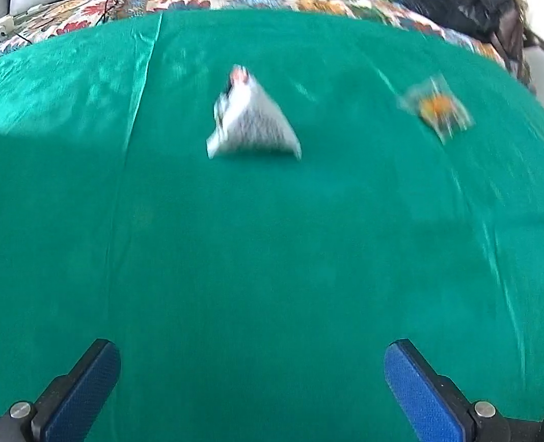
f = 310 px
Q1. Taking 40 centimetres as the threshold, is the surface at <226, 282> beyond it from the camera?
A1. No

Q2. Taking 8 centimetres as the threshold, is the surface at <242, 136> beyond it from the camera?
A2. Yes

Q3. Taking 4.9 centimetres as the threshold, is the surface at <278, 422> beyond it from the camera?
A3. Yes

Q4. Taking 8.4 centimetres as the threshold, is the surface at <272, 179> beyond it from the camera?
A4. Yes

